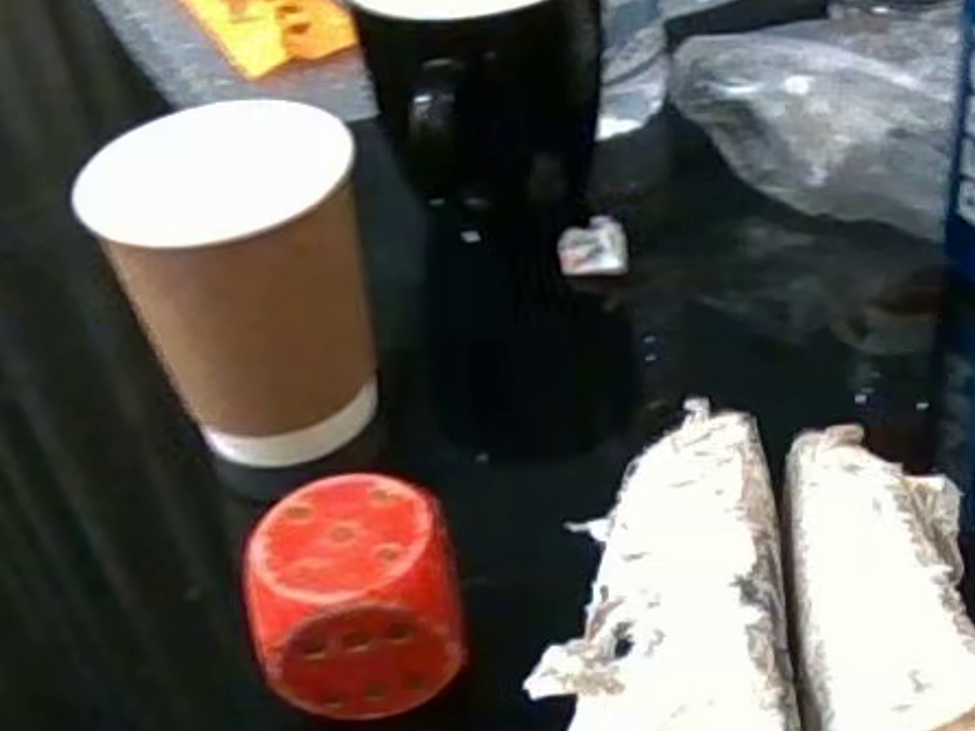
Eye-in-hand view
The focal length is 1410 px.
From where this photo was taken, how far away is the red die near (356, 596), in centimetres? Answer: Around 34.9 centimetres
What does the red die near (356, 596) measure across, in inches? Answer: Around 2.1 inches
